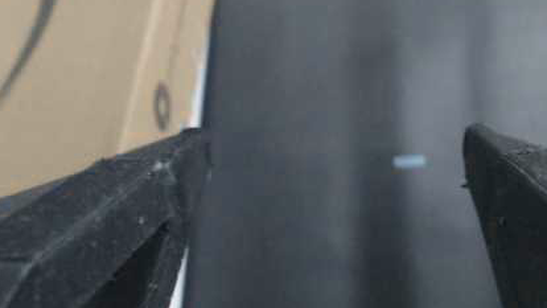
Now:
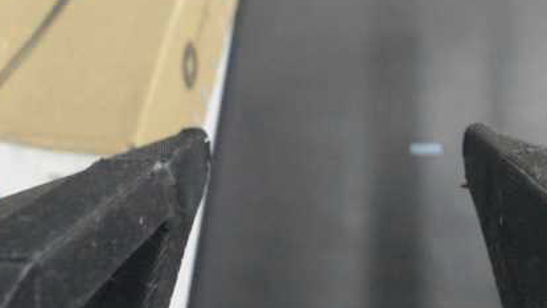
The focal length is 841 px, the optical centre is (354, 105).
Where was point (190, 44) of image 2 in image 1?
[161, 85]
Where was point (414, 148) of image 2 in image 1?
[397, 161]
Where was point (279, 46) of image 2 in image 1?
[257, 62]
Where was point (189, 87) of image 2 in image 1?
[163, 129]
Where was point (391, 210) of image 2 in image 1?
[378, 227]
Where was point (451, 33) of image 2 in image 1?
[429, 37]
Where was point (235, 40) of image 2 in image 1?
[212, 59]
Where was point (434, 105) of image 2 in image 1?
[415, 113]
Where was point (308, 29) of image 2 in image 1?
[285, 42]
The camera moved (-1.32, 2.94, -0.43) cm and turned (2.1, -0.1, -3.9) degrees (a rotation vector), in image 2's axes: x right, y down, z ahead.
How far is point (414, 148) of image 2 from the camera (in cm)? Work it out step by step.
Match in image 1: (397, 161)
Lens distortion: small
Without the rotation = (397, 161) rotated by (-2.1, 0.1, 3.9) degrees = (394, 195)
Parallax in y = 195 - 148 = 47 px
Pixels from centre = 195 - 105 = 90 px
Depth = (focal length · move down - pixels from centre · move ahead) / parallax = (841 · 2.94 - 90 · (-0.43)) / 47 = (2472.54 - (-38.7)) / 47 = 2511.24 / 47 = 53.4 cm
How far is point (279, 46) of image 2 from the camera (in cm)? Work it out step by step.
Match in image 1: (257, 62)
Lens distortion: small
Without the rotation = (257, 62) rotated by (-2.1, 0.1, 3.9) degrees = (261, 86)
Parallax in y = 86 - 46 = 40 px
Pixels from centre = 86 - 105 = -19 px
Depth = (focal length · move down - pixels from centre · move ahead) / parallax = (841 · 2.94 - (-19) · (-0.43)) / 40 = (2472.54 - 8.17) / 40 = 2464.37 / 40 = 61.6 cm
